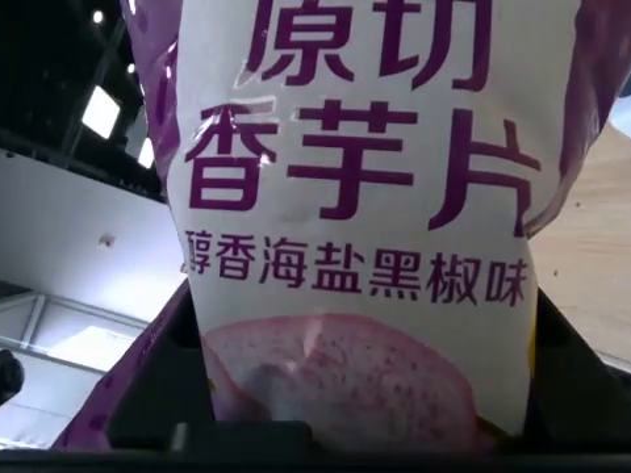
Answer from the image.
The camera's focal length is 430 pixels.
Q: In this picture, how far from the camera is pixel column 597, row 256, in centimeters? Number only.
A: 27.5
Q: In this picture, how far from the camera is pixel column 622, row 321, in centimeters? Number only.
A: 24.4
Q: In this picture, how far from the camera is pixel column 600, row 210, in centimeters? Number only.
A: 28.6
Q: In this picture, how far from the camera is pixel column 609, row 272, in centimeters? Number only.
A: 26.2
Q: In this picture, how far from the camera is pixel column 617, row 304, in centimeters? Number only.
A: 25.0
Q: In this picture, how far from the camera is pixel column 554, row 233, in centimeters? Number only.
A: 32.2
